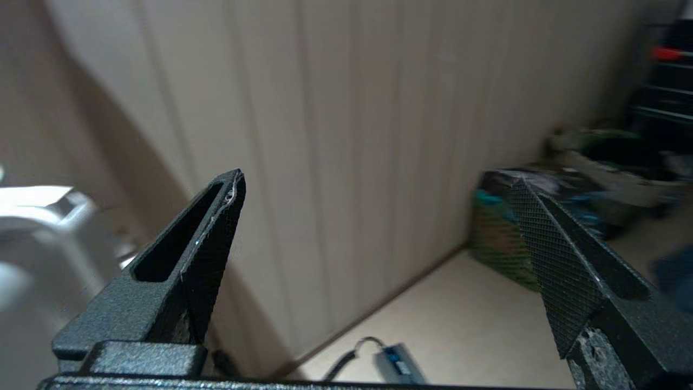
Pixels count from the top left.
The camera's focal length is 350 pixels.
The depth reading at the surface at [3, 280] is 237 millimeters.
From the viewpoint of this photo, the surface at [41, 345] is 266 millimeters away.
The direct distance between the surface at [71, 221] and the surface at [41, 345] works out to 116 millimeters.
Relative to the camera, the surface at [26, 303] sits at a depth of 249 millimeters.
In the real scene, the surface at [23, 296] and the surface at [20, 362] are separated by 52 millimeters, point to point.
